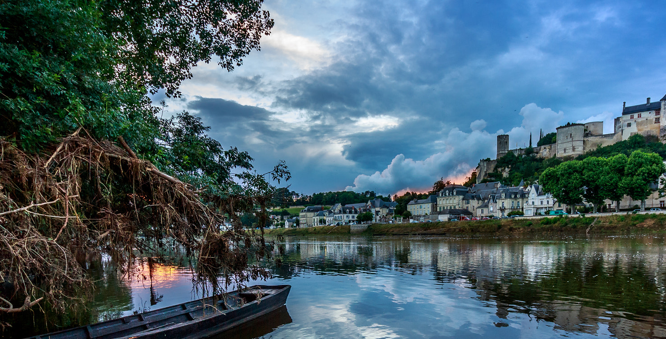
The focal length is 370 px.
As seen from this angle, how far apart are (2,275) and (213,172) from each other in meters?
6.84

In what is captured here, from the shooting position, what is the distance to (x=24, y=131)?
301 inches

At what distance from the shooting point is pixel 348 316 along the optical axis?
556 inches

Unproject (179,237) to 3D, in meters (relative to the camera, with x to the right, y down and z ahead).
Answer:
(-3.95, 1.79, 9.96)

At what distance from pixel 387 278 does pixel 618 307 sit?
470 inches

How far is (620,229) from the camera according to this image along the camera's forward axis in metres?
50.5

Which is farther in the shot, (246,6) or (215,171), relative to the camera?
(246,6)

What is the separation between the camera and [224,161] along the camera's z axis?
13857 mm

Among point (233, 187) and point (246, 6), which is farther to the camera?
point (246, 6)

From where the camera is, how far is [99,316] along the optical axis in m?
14.6

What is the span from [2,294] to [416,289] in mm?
16147

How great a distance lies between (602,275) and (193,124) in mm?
21705

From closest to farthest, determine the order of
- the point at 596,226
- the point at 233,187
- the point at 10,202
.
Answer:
1. the point at 10,202
2. the point at 233,187
3. the point at 596,226

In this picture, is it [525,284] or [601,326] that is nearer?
[601,326]

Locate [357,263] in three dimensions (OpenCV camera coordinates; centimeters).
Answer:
(222, 810, 3167)

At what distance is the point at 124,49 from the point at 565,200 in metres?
72.7

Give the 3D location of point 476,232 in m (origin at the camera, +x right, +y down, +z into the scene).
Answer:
(25.77, 11.36, 65.04)

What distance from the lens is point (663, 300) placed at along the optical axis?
13373 mm

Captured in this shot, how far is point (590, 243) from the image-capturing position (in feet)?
130

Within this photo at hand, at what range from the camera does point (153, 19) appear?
13508 millimetres

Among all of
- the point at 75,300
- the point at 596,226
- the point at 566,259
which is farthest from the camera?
the point at 596,226

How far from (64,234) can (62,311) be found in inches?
68.1

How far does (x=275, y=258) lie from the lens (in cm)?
1313
